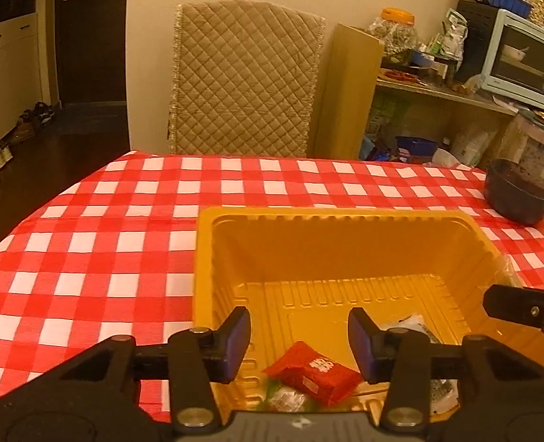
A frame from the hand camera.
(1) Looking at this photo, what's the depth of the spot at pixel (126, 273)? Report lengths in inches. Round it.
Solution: 12 inches
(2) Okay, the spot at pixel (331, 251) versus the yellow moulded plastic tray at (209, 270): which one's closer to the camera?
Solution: The yellow moulded plastic tray at (209, 270)
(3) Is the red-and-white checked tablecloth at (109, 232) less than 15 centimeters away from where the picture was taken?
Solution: Nope
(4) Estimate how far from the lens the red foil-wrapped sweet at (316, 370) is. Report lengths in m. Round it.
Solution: 0.23 meters
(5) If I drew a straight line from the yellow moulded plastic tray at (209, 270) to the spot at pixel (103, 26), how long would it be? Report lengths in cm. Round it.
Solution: 289 centimeters
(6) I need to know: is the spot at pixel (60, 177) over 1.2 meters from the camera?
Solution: Yep
